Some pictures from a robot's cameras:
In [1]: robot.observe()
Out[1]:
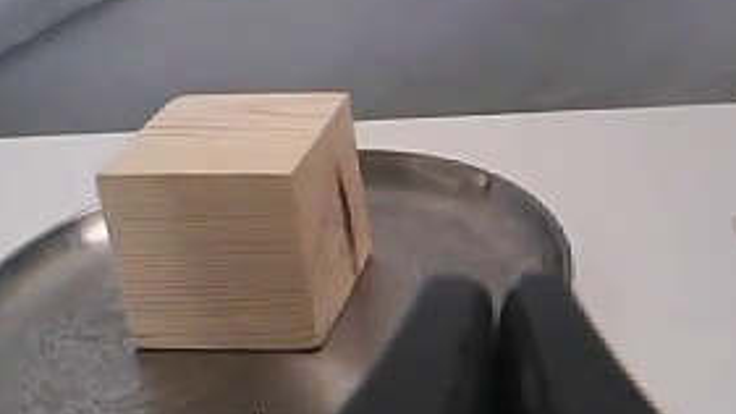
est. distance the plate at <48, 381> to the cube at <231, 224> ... 0.10 metres
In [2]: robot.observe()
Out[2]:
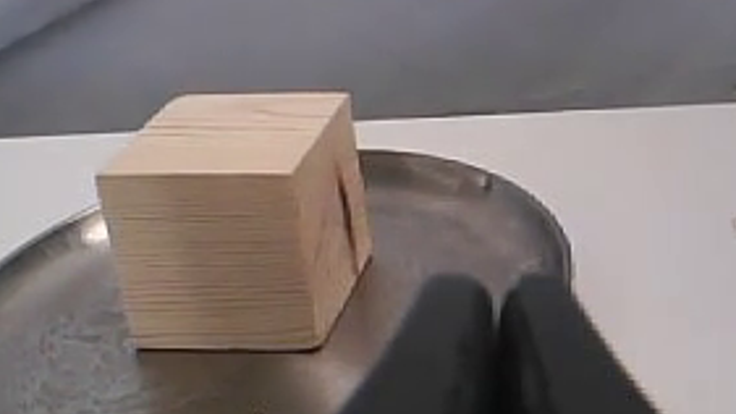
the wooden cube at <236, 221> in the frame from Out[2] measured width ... 0.11 metres
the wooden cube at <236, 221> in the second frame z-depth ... 0.49 metres
